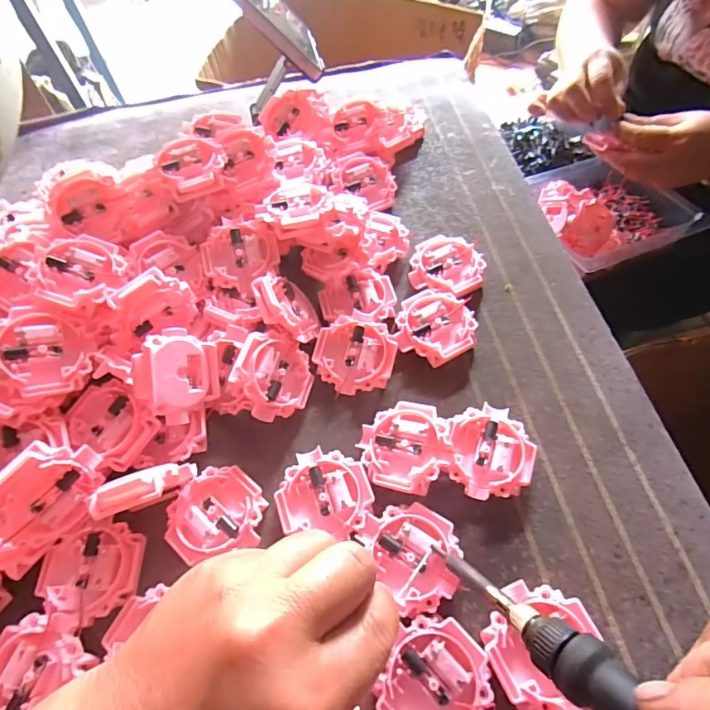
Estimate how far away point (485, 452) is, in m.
0.27
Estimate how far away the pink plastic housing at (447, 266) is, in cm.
34.7
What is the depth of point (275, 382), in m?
0.29
